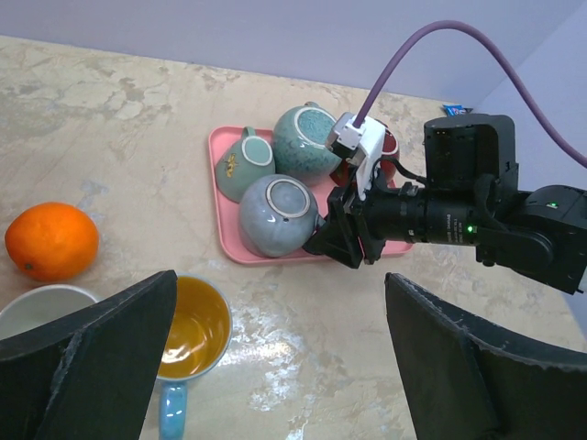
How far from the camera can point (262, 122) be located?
582mm

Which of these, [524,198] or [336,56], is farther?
[336,56]

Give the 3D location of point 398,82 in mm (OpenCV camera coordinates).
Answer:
(205, -292, 736)

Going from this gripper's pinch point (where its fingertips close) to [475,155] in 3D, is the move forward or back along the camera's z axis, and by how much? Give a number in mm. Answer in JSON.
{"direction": "forward", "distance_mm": 154}

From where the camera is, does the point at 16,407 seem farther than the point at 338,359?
No

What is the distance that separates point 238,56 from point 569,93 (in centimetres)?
62.7

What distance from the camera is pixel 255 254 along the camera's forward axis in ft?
1.508

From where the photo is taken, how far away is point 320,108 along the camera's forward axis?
0.512 metres

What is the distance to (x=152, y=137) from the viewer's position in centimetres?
49.2

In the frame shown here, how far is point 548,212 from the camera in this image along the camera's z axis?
27.6 centimetres

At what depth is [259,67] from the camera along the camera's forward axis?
2.062 feet

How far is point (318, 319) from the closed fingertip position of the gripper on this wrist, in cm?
32.1

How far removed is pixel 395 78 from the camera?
0.726 meters

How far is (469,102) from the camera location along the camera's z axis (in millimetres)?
847

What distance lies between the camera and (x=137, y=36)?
530mm

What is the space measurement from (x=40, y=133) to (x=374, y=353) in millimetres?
501

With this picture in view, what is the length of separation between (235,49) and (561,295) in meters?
0.722

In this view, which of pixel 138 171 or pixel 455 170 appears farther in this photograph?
pixel 138 171

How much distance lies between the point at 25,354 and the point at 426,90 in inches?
33.17

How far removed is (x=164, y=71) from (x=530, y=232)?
1.779 feet

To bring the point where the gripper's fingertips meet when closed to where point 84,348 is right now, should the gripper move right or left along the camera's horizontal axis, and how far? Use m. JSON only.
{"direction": "left", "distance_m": 0.042}

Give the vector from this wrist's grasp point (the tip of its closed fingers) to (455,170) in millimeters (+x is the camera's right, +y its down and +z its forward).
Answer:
(145, -71, 165)

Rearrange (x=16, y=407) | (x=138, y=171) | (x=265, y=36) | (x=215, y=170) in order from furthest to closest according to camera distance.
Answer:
(x=265, y=36) > (x=215, y=170) > (x=138, y=171) > (x=16, y=407)

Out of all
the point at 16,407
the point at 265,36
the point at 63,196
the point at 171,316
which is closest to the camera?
the point at 16,407

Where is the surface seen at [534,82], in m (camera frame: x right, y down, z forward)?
(0.492, -0.293, 0.740)

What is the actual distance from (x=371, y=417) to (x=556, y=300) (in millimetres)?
443

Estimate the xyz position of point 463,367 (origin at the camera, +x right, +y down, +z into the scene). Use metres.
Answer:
(0.037, 0.033, 0.081)
